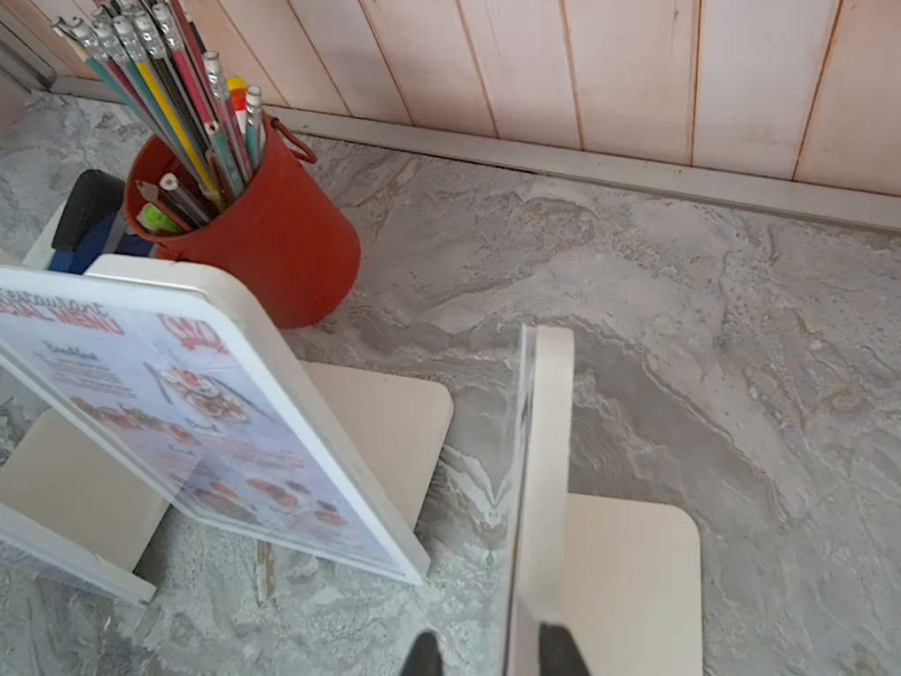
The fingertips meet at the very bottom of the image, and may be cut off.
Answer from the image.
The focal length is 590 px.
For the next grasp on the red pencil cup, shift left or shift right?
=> Left.
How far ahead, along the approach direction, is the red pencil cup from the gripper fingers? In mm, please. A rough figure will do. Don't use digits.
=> Two hundred seventy-seven millimetres.
